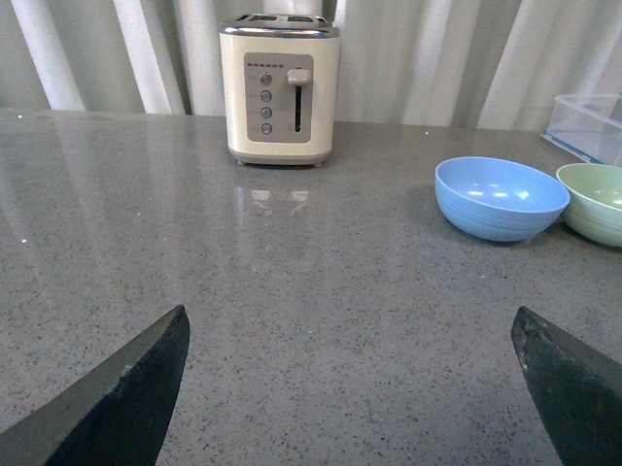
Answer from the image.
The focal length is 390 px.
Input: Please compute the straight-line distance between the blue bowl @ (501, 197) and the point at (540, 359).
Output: 43 centimeters.
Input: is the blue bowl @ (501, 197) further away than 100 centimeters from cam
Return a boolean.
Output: False
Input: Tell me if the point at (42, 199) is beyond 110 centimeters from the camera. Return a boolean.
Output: False
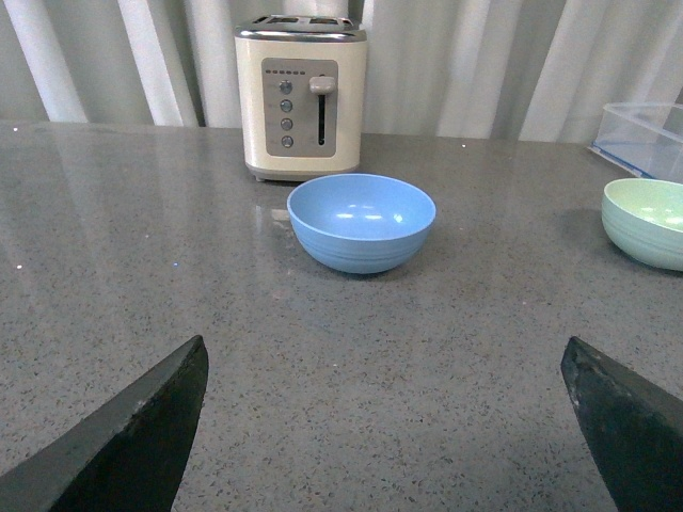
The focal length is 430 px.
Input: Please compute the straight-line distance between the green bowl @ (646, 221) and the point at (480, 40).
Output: 43 centimeters.
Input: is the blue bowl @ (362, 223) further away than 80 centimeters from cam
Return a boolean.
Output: False
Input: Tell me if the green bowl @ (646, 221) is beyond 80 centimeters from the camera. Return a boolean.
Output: False
